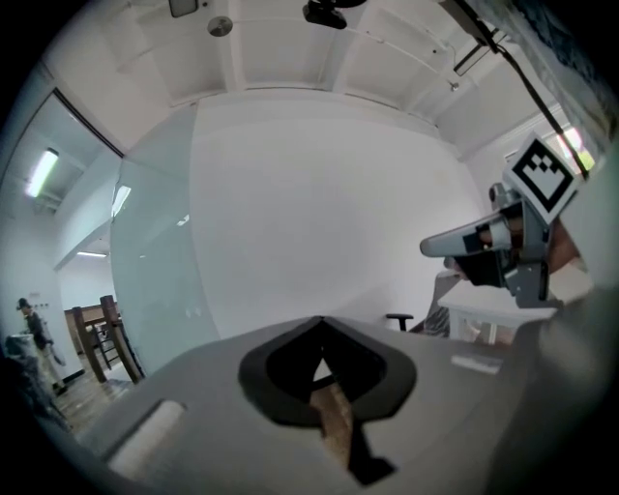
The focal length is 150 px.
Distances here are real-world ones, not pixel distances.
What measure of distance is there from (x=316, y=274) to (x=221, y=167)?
0.721 metres

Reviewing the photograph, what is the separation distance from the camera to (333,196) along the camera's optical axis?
796 millimetres

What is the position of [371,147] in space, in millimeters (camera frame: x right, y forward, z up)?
(423, 893, 699)

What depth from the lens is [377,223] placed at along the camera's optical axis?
0.909 m

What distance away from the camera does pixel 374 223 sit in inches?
35.47

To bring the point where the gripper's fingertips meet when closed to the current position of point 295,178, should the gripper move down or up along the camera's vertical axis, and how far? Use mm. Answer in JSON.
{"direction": "up", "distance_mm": 396}

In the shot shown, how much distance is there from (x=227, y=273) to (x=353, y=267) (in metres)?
0.682

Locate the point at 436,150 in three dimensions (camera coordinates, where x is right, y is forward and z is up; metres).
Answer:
(1.456, 1.224, 1.113)

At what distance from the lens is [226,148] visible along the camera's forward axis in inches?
22.96

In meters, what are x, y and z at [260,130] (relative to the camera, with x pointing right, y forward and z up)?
(-0.278, 0.632, 0.609)

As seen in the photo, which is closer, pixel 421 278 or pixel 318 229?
pixel 318 229

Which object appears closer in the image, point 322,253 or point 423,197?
point 322,253

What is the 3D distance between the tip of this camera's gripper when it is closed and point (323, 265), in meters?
0.682

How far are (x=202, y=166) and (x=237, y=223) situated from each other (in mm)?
341

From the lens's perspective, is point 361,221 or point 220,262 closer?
point 220,262

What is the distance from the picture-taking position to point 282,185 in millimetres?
689

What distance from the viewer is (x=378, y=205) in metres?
0.911

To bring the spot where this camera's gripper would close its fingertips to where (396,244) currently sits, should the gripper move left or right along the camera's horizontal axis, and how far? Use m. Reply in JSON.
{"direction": "right", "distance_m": 0.593}

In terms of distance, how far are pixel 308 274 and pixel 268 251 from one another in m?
0.236

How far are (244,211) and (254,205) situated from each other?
5.6 cm

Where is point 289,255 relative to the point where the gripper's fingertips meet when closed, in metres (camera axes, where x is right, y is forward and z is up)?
(-0.124, 0.609, -0.003)

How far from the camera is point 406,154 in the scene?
3.342 ft

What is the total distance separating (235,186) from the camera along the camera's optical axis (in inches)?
23.89

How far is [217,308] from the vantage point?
23.10 inches

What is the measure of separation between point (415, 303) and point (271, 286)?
1.218 meters
